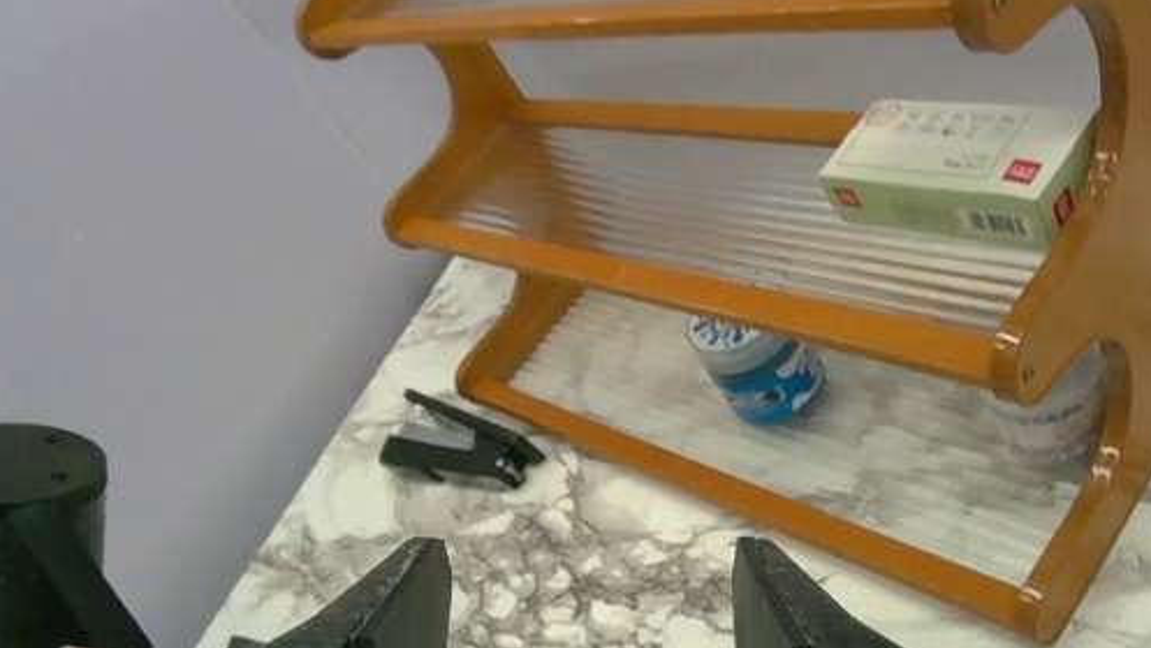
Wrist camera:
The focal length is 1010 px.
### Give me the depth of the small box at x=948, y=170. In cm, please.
The depth is 42.6 centimeters.

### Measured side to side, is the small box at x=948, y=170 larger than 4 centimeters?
Yes.

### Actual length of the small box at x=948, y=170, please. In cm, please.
My estimate is 11.4 centimeters.

